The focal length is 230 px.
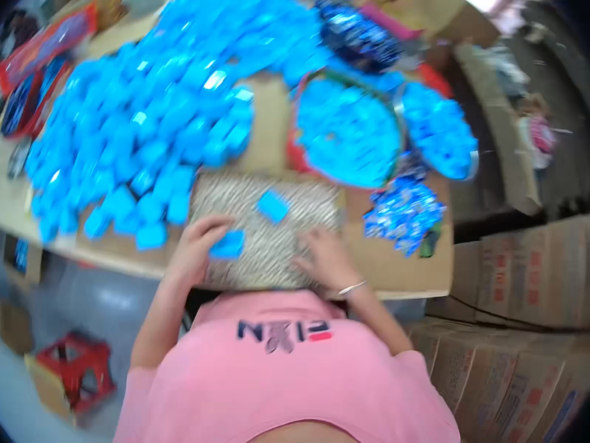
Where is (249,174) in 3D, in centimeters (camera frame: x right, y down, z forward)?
(-9.0, -9.4, 44.4)

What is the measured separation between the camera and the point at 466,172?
0.55 meters

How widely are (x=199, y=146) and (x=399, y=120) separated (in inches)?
19.47

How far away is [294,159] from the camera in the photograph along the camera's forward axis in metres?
0.47

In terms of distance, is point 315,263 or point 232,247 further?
point 315,263

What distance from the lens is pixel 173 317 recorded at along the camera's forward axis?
0.30 meters

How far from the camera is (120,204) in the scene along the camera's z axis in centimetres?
34.7

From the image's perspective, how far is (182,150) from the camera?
0.41 meters

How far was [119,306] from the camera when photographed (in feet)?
2.97

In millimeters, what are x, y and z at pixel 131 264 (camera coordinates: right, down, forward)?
(-346, 90, 384)

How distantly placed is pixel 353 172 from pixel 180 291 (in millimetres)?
419

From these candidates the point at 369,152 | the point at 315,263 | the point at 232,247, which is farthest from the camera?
the point at 369,152

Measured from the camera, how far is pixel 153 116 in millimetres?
349

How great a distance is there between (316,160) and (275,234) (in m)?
0.18

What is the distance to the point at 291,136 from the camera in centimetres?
47.6

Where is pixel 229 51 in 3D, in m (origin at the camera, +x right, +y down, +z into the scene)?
(-0.181, -0.484, 0.492)

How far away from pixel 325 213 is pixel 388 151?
23.2cm

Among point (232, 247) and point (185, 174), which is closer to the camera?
point (232, 247)

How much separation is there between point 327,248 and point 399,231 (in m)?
0.25

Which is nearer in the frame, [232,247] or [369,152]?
[232,247]

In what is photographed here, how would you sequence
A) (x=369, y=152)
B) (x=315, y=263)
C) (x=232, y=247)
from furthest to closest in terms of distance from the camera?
(x=369, y=152), (x=315, y=263), (x=232, y=247)

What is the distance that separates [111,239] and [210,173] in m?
0.26

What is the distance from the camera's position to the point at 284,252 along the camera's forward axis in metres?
0.44
